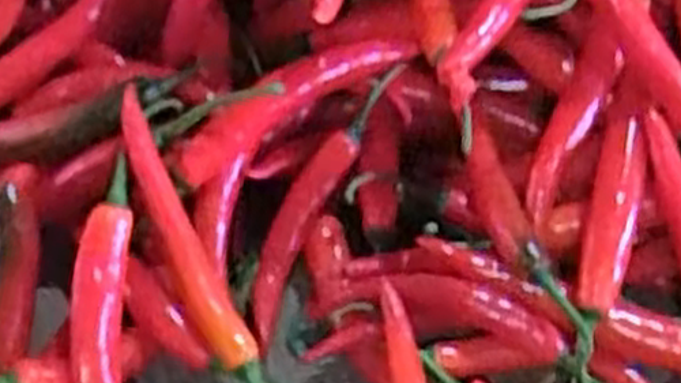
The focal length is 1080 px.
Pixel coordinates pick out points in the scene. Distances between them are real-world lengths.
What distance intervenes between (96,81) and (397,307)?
18.1cm

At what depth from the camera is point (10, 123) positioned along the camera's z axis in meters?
0.529

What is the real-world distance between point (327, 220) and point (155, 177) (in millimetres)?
81

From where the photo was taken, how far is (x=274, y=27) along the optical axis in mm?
541

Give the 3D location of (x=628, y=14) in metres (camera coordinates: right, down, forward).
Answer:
(0.122, -0.075, 0.454)

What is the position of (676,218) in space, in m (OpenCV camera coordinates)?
(0.147, 0.011, 0.464)

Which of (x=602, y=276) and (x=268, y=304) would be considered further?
(x=268, y=304)

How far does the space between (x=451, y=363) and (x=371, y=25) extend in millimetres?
160

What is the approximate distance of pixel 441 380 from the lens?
468mm

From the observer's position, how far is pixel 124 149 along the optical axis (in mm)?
481

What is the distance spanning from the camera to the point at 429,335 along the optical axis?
1.562ft

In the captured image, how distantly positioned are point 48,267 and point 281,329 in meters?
0.116

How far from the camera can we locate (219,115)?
0.479m

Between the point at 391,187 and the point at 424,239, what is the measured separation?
0.036 meters

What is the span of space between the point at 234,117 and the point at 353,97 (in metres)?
0.078

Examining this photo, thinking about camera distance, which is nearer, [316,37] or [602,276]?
[602,276]

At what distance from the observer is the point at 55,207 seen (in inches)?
20.18

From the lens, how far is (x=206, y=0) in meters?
0.525

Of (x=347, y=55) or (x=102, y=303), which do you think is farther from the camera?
(x=347, y=55)

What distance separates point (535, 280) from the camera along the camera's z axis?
1.498ft

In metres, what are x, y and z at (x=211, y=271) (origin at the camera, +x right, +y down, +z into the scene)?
(-0.054, 0.034, 0.466)
